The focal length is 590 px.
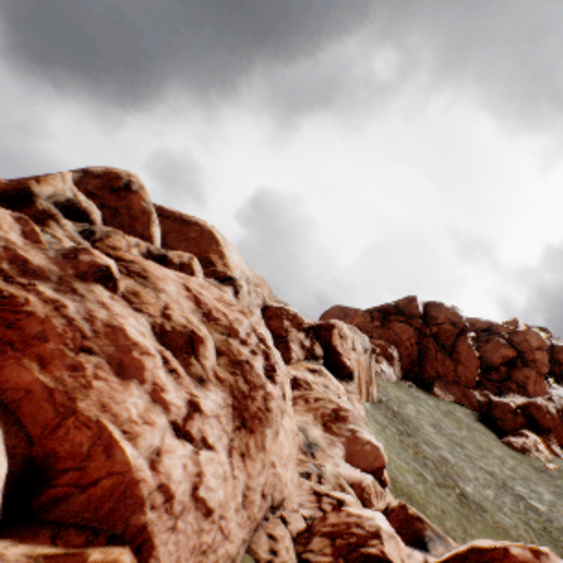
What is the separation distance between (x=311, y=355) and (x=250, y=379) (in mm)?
28306

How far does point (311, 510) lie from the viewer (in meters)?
18.0

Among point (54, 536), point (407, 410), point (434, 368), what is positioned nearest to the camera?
point (54, 536)

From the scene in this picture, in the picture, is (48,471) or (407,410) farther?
(407,410)

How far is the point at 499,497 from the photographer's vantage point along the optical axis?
1566 inches

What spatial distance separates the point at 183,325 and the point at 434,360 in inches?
2174

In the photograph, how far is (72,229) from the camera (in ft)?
45.8

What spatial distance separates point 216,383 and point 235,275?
260 inches

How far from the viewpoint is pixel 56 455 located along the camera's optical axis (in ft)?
32.0

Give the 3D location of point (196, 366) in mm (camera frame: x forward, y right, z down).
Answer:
(12350, -1657, 1811)

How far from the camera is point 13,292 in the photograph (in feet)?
37.2

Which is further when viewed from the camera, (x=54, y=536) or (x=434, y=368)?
(x=434, y=368)

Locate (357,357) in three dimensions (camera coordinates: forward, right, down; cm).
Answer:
(4428, 590, 597)

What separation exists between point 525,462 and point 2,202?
5129cm

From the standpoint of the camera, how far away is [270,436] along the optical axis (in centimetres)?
1289

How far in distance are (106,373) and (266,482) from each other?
419cm

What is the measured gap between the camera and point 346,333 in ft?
146

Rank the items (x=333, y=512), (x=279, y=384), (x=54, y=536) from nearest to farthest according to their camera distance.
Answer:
(x=54, y=536) → (x=279, y=384) → (x=333, y=512)

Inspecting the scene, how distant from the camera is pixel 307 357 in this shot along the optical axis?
40.7 m

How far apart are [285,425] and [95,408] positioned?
32.0ft

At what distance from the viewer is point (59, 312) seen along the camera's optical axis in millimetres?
11405

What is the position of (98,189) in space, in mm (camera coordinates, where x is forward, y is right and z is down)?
(17041, -4705, -2313)

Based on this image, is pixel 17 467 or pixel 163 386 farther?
pixel 163 386
